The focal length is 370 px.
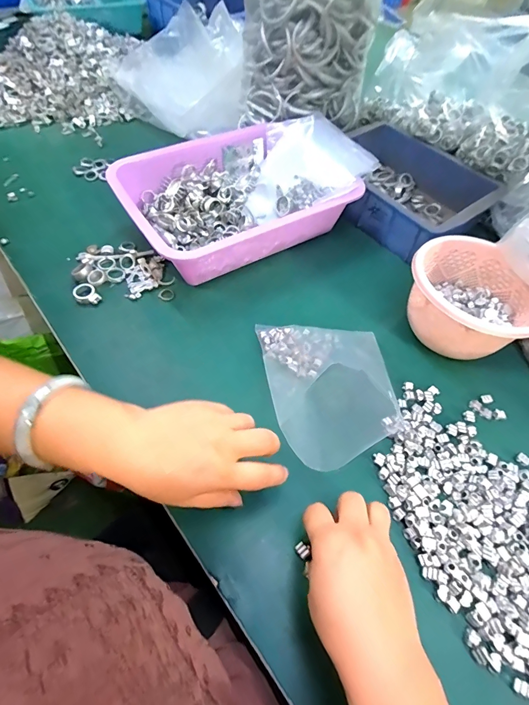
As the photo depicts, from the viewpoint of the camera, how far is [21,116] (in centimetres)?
68.2

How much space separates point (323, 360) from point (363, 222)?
0.858 ft

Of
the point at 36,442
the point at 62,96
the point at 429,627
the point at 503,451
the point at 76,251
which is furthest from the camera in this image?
the point at 62,96

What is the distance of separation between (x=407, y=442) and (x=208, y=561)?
0.220m

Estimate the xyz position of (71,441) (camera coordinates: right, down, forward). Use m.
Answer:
(-0.133, 0.061, 0.252)

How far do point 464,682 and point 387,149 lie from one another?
0.700 metres

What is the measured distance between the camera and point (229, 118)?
0.695 meters

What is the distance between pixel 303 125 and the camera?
0.552 metres

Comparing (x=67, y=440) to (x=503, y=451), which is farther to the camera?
(x=503, y=451)

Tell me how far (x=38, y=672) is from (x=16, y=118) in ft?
2.820

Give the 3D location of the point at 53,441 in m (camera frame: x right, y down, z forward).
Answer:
(-0.144, 0.060, 0.249)

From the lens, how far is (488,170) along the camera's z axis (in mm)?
535

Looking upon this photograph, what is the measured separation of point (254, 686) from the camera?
0.943ft

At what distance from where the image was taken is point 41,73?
0.688 metres

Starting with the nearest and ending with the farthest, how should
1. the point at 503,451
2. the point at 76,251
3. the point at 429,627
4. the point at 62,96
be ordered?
the point at 429,627, the point at 503,451, the point at 76,251, the point at 62,96

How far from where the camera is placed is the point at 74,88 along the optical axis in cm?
70.5

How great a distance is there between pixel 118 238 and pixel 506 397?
1.790 ft

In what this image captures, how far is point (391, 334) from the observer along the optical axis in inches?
18.01

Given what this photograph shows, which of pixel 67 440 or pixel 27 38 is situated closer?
pixel 67 440

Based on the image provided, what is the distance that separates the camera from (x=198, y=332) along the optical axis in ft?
1.459

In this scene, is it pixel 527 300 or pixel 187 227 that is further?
pixel 187 227

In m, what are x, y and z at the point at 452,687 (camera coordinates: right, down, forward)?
(0.143, 0.254, 0.278)

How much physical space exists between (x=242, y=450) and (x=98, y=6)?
113.6cm
